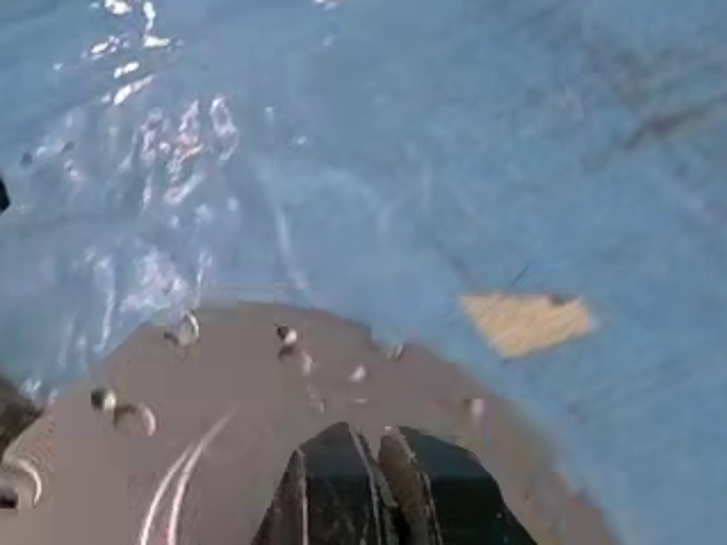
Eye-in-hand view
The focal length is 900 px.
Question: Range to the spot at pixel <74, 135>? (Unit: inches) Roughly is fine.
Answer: 14 in

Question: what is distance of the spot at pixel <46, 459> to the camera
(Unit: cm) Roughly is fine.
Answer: 10 cm

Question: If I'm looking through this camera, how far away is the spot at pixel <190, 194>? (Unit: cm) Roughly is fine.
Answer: 31 cm

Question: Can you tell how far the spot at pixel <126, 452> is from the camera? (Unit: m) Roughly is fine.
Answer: 0.11 m

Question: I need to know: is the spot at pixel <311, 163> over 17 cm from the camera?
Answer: yes

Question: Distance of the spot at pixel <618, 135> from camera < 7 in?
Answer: no

